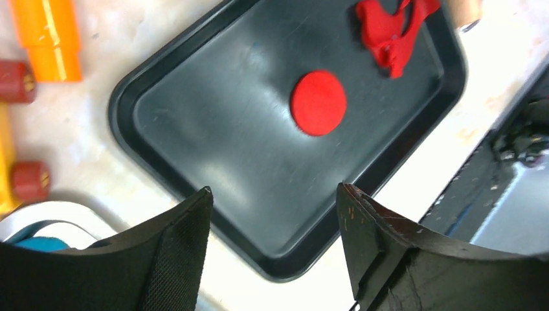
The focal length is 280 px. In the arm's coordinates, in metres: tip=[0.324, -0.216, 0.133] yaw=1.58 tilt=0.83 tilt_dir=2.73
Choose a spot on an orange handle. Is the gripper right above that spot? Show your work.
Orange handle: at (44, 19)
Going straight down, the gripper lands at: (226, 161)
Gap right in the picture ≈ -0.115 m
Gap up in the picture ≈ 0.097 m
Picture right, in the arm's axes = (cos(yaw), sin(yaw)) = (cos(1.58), sin(1.58)) = (-0.009, 1.000)
Picture up, in the arm's axes = (-sin(yaw), cos(yaw)) = (-1.000, -0.009)
Move = gap right · picture right + gap up · picture up = -0.115 · (-0.009, 1.000) + 0.097 · (-1.000, -0.009) = (-0.096, -0.116) m
Goal = tip + move = (0.324, -0.216) + (-0.096, -0.116) = (0.228, -0.332) m
Length of the move = √((-0.096)² + (-0.116)²) = 0.151 m
Lined up (within 0.02 m)? 0.151 ≥ 0.02, so no
